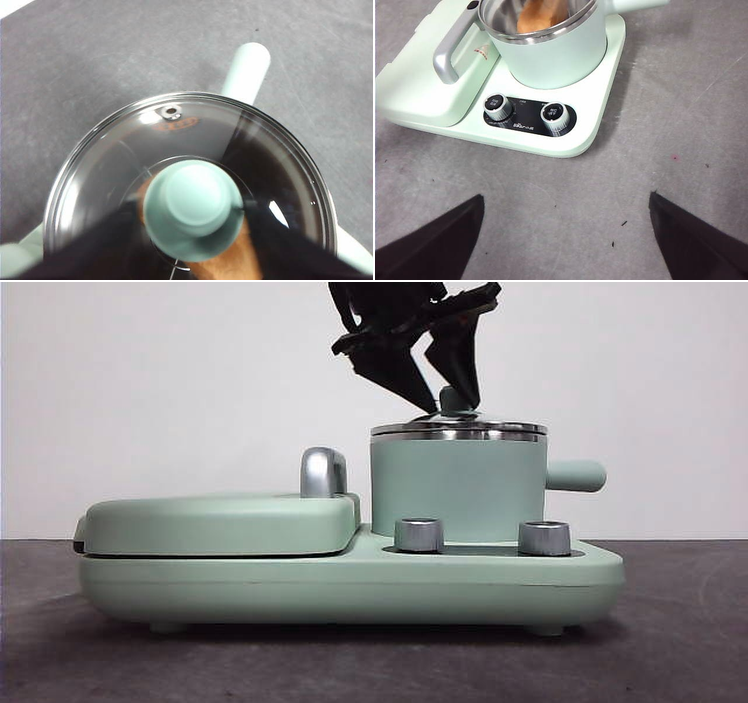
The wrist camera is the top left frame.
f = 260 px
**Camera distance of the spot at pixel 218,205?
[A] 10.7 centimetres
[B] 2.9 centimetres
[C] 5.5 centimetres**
A

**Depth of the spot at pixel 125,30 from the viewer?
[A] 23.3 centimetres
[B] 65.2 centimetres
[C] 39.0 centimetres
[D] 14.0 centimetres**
C

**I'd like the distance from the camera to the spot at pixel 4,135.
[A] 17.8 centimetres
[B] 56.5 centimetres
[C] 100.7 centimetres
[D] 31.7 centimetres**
D

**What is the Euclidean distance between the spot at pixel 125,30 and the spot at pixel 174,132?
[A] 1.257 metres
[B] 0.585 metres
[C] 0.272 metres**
C

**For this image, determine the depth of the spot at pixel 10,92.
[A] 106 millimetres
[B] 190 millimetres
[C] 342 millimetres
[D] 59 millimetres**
C

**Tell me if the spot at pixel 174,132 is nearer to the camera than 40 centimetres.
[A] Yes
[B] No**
A

